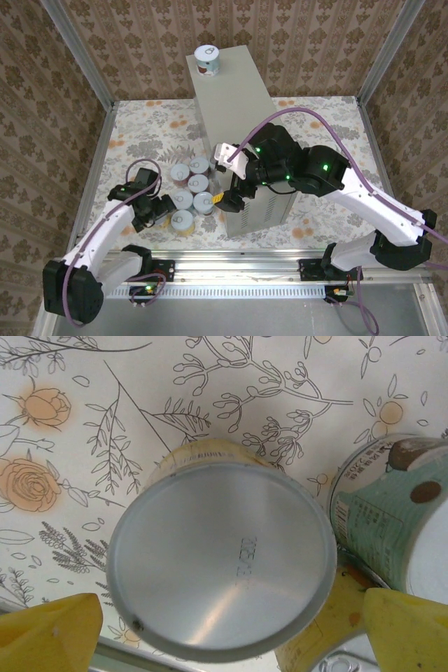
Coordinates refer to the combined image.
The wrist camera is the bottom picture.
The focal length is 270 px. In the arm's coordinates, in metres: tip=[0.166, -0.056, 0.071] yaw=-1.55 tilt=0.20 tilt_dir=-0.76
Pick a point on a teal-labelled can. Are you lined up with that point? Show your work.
Teal-labelled can: at (392, 518)
Going straight down, the gripper lands at: (231, 604)
Offset right in the image ≈ 0.066 m
Offset up in the image ≈ 0.022 m
Image right, in the arm's axes = (cos(yaw), sin(yaw)) = (cos(-1.55), sin(-1.55)) = (0.021, -1.000)
Image up, in the arm's axes = (-sin(yaw), cos(yaw)) = (1.000, 0.021)
Move = offset right · image right + offset up · image up = 0.066 · (0.021, -1.000) + 0.022 · (1.000, 0.021) = (0.023, -0.066) m
Target = tip + move = (0.166, -0.056) + (0.023, -0.066) = (0.189, -0.122) m
Length of the move = √(0.023² + (-0.066)²) = 0.070 m
Lined up (within 0.02 m)? 0.070 ≥ 0.02, so no
